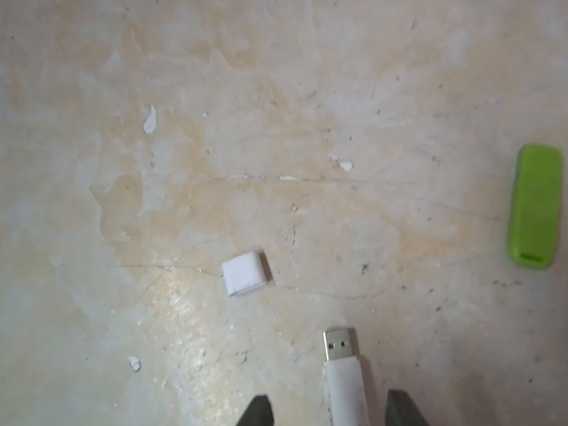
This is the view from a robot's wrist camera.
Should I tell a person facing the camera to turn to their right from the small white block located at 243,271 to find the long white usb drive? no
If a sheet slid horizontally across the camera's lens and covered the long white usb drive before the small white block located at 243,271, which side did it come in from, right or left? right
